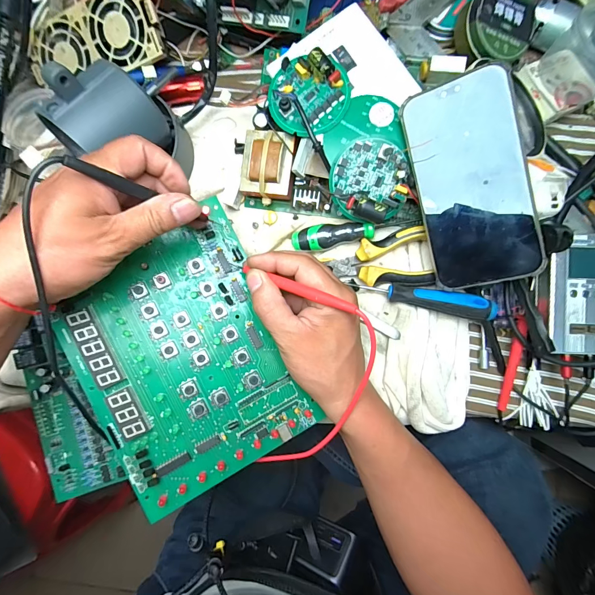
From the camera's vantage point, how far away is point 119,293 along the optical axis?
0.27 meters

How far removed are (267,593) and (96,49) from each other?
0.55m

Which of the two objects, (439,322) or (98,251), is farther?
(439,322)

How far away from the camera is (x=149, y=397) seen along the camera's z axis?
270mm

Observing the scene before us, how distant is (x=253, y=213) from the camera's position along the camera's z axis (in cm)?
34.8

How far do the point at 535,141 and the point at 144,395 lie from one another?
400 millimetres

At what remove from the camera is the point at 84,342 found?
0.840 feet

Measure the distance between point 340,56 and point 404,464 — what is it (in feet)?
1.14

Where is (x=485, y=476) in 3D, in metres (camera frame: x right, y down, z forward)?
(0.182, 0.174, 0.325)

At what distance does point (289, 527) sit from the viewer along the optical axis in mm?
372

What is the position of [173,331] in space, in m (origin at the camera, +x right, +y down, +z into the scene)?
(-0.103, 0.028, 0.278)

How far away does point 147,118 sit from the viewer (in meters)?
0.29

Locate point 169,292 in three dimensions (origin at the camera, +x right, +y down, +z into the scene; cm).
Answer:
(-10.7, -0.4, 28.0)

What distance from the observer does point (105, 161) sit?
207 mm

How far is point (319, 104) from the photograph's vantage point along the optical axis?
0.29 metres

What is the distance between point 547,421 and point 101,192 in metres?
0.41

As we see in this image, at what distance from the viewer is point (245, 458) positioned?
27.8 centimetres

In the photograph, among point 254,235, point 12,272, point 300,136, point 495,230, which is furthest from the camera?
point 254,235

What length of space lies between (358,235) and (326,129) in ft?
0.32

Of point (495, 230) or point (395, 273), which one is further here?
point (395, 273)

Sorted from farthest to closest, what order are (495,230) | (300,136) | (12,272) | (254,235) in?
1. (254,235)
2. (300,136)
3. (495,230)
4. (12,272)

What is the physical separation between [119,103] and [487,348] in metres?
0.39

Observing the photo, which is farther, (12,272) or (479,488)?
(479,488)
